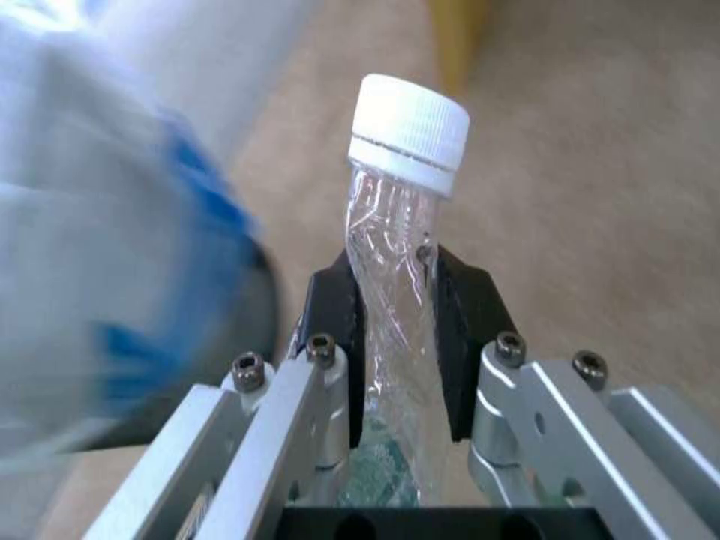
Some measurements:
<question>From where this photo was taken, how far away is the spot at <703, 349>?
[A] 82.2 cm
[B] 38.5 cm</question>
<answer>B</answer>
<question>What's the z-distance of the spot at <684, 385> from the camera?
[A] 19.6 cm
[B] 73.6 cm
[C] 142.7 cm
[D] 37.9 cm</question>
<answer>D</answer>
<question>What depth would a depth sensor at the camera report for the spot at <682, 283>?
[A] 11.1 cm
[B] 21.6 cm
[C] 41.8 cm
[D] 80.9 cm</question>
<answer>C</answer>
<question>I want to know how far the spot at <666, 358> is from the spot at <684, 385>.</question>
<answer>2.4 cm.</answer>
<question>Work out how far the spot at <201, 127> is from the camera's viewpoint.
[A] 106.4 cm
[B] 50.9 cm</question>
<answer>A</answer>
<question>What is the direct line distance between the spot at <703, 349> and the spot at <201, 127>?
[A] 114.2 cm
[B] 231.5 cm</question>
<answer>A</answer>
